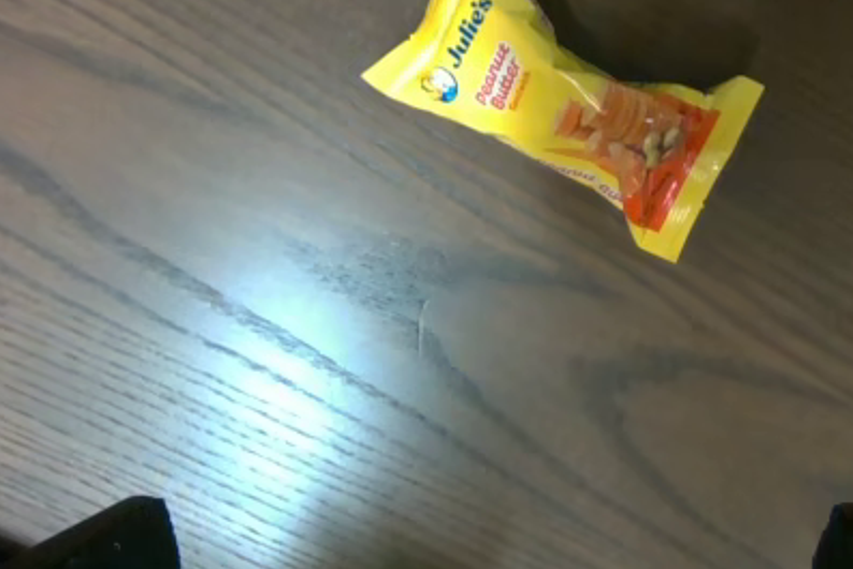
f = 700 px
| L/R of the loose packet seen at [564, 86] w.r.t. gripper | Right. |
| forward end effector travel left to the loose packet seen at [564, 86] | 14.6 cm. |
| Fingers up or down in cam image for the loose packet seen at [564, 86] | Up. |
